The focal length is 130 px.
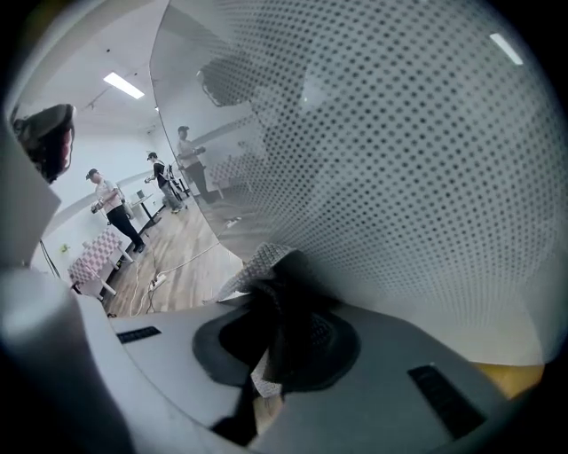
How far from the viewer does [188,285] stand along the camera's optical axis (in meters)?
1.131

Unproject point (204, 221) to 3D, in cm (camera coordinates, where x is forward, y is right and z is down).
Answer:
(226.0, -142.0, -9.3)

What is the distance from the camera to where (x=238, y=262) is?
1272 mm

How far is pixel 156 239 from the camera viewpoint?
2.170 metres

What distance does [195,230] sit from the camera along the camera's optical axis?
6.664 feet

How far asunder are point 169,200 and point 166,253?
249.7 centimetres

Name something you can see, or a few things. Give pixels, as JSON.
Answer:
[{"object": "cloth", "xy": [256, 265]}]

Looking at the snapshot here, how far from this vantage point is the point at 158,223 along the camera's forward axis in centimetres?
302.7

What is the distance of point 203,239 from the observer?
174.5cm

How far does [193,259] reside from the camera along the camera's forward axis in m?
1.440

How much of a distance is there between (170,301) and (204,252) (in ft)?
2.209

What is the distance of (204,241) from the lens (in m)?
1.697

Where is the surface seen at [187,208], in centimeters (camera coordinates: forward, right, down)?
(318.5, -255.3, -47.3)
